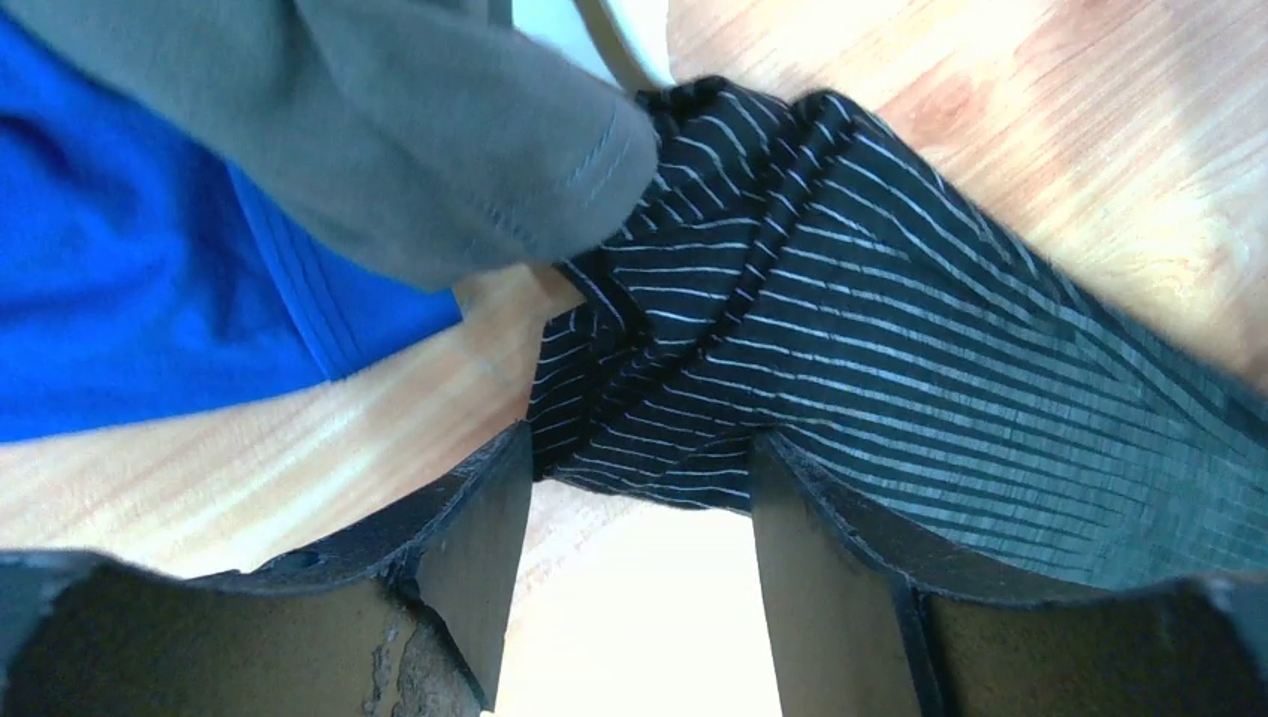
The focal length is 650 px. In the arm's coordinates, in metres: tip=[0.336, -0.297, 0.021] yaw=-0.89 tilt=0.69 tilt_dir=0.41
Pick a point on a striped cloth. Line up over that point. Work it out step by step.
Striped cloth: pixel (821, 306)
Spot straight below the gripper: (636, 435)
Offset right in the picture ≈ 0.044 m
Offset up in the picture ≈ 0.030 m
Picture right, in the arm's axes = (cos(yaw), sin(yaw)) = (cos(-0.89), sin(-0.89)) = (0.629, -0.777)
Picture up, in the arm's axes = (-sin(yaw), cos(yaw)) = (0.777, 0.629)
Move = offset right * picture right + offset up * picture up = 0.044 * (0.629, -0.777) + 0.030 * (0.777, 0.629) = (0.051, -0.015) m
Target = tip + move = (0.336, -0.297) + (0.051, -0.015) = (0.387, -0.312) m
Distance to move = sqrt(0.051^2 + (-0.015)^2) = 0.053 m
Already lined up (within 0.02 m)? 0.053 >= 0.02, so no
